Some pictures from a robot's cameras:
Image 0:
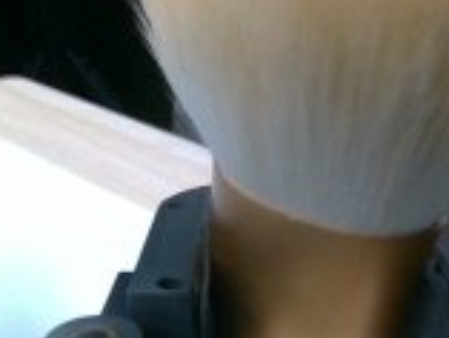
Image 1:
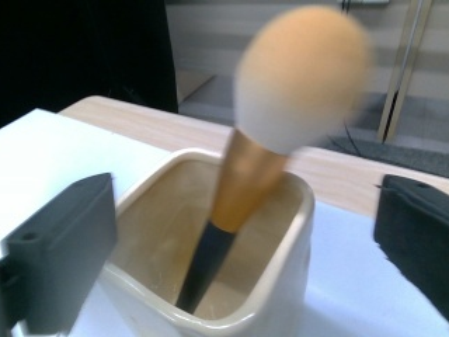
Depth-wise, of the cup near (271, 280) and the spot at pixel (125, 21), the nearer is the cup near (271, 280).
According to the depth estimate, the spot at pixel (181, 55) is 64.6in from the camera.
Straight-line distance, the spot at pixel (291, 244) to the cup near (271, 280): 0.7in.
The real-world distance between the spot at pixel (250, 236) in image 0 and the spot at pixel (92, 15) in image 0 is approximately 55.9in.
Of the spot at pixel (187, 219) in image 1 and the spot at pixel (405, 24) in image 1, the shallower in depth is the spot at pixel (187, 219) in image 1.
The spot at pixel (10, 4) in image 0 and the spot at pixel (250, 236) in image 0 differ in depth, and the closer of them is the spot at pixel (250, 236) in image 0.
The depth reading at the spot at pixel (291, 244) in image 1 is 4.5in.
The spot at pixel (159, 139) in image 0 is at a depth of 19.0in.
